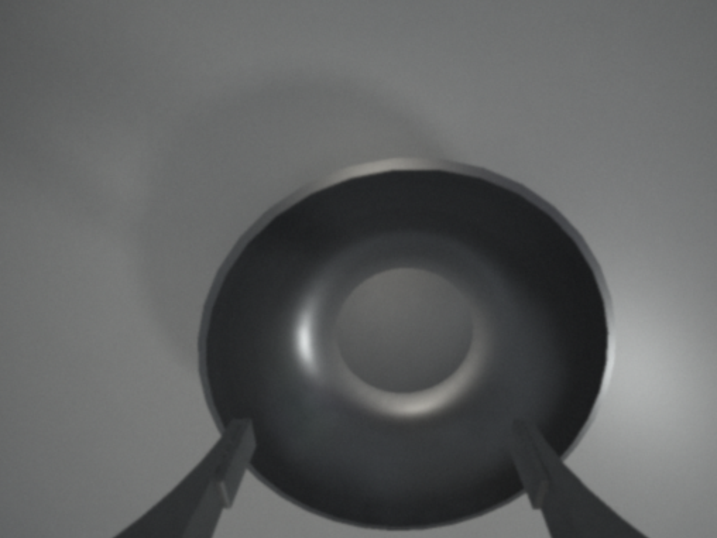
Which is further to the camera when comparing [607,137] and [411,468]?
[411,468]

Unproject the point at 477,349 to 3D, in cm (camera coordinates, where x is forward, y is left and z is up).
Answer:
(17.3, -5.1, -3.4)

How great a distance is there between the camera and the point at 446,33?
143 millimetres

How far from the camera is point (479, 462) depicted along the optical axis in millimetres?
163

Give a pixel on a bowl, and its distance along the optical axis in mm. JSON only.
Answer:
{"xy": [405, 341], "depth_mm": 173}

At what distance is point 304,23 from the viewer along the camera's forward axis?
144mm

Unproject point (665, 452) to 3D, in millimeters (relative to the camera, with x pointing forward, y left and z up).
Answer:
(193, -190, -113)

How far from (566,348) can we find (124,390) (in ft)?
0.697

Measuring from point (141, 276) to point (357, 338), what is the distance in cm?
10.2

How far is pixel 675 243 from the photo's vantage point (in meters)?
0.159

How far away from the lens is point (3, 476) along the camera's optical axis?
0.748 ft

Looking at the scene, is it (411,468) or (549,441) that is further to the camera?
(411,468)

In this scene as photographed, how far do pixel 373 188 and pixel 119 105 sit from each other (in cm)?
12.2

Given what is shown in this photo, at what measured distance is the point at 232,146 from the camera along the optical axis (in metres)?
0.158

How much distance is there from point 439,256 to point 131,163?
0.137 meters

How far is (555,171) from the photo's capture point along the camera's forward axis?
0.508 ft

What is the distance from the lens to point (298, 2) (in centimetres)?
14.1
